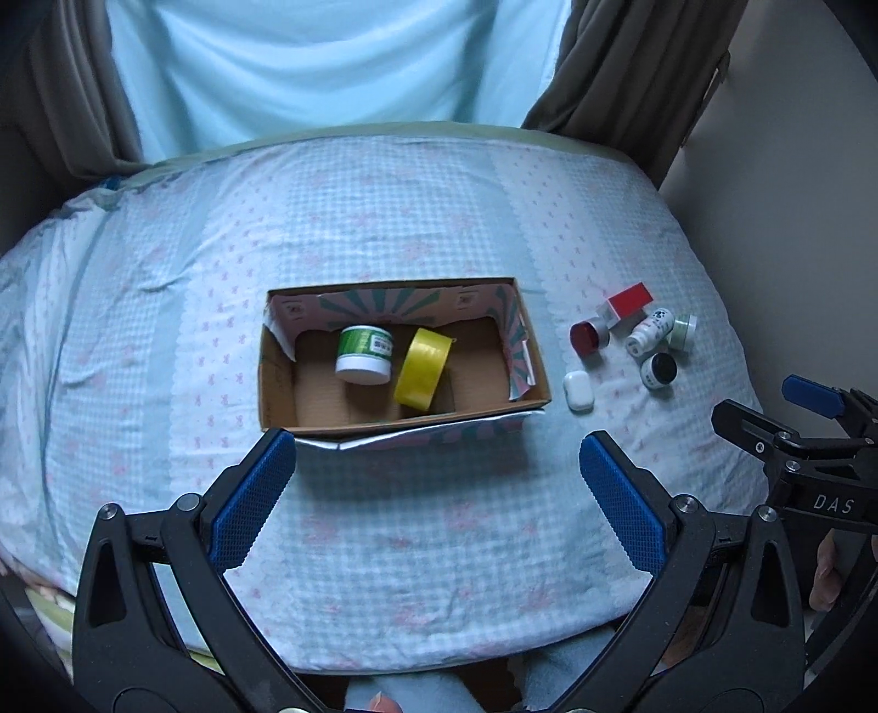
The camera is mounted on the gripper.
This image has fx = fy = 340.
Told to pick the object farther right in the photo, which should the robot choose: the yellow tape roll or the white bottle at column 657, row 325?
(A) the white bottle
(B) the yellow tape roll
(A)
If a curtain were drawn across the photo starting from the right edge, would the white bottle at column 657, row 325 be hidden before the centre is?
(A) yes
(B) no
(A)
